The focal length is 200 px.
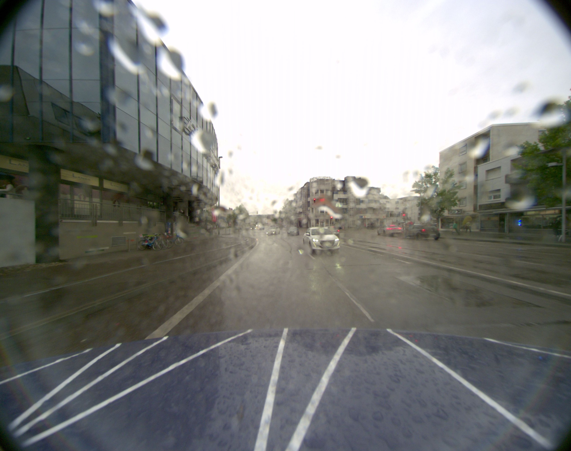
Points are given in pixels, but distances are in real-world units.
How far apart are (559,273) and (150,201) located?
84.9ft

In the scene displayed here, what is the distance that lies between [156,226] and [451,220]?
4305 cm

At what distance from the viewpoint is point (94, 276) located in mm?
7136

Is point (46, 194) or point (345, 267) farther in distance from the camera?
point (46, 194)

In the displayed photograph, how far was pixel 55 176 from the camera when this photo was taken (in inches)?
347

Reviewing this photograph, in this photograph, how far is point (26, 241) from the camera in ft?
26.4

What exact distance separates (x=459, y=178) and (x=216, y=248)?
128ft

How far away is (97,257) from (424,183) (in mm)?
35670

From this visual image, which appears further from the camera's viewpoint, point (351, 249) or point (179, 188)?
point (179, 188)

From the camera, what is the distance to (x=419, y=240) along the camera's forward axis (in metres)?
17.9

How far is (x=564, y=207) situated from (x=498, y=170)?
12308 mm

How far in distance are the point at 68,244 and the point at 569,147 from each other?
30.4 m

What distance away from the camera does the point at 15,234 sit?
7.70m

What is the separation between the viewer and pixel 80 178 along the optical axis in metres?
12.2

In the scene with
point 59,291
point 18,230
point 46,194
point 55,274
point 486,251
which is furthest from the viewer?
point 486,251

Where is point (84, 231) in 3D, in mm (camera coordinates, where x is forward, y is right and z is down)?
(10297, -10390, 185)

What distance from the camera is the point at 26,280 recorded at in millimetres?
6509

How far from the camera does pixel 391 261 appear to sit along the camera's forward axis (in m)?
8.82

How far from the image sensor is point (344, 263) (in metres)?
8.71

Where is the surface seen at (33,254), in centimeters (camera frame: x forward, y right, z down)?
(828, -1044, 111)

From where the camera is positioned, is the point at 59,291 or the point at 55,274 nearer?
the point at 59,291

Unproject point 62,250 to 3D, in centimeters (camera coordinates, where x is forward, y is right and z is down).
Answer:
(941, -1051, 107)

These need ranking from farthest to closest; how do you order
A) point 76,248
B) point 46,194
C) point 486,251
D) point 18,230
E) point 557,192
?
point 557,192
point 486,251
point 76,248
point 46,194
point 18,230
